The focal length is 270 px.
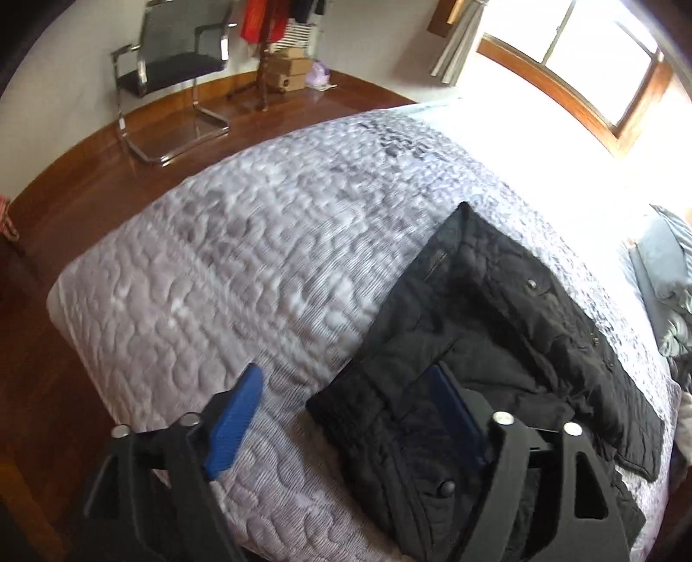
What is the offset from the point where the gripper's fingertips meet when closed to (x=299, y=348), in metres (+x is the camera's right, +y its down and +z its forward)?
(-0.034, 0.006, 0.063)

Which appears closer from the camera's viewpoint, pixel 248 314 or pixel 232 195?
pixel 248 314

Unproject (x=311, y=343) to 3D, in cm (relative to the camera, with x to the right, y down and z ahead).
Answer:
(-2.6, 3.7, 19.6)

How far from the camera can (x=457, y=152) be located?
494 millimetres

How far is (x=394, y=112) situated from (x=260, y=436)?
0.724m

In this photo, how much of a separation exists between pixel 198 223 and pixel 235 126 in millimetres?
1430

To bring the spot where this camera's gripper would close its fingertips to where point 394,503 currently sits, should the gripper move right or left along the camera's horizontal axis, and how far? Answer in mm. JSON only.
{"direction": "right", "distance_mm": 31}

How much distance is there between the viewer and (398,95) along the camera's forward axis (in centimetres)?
165.4

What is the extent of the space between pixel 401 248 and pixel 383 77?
2175mm

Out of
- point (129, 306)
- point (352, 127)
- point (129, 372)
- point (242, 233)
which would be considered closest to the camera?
point (129, 372)

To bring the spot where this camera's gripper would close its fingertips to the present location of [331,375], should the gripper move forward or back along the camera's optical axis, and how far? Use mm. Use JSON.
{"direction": "forward", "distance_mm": 58}

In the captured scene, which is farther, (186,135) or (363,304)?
(186,135)

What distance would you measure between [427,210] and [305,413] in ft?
0.921

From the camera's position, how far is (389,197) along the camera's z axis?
0.313 meters

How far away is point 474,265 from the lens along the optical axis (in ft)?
0.849

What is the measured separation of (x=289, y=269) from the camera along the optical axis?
22.0 centimetres

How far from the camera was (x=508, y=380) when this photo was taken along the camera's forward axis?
0.200 metres

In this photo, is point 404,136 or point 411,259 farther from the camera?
point 404,136

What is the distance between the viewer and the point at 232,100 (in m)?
1.380

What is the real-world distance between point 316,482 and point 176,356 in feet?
0.445

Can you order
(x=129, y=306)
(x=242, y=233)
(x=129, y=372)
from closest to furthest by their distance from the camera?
1. (x=129, y=372)
2. (x=129, y=306)
3. (x=242, y=233)

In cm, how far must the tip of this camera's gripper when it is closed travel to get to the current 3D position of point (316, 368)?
6.6

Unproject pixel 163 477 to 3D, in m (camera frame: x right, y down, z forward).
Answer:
(-0.125, 0.125, 0.116)

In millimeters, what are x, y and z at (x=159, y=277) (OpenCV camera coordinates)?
(-162, -14, 189)

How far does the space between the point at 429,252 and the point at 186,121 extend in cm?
173.2

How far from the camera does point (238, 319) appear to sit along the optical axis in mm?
195

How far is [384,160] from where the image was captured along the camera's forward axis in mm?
370
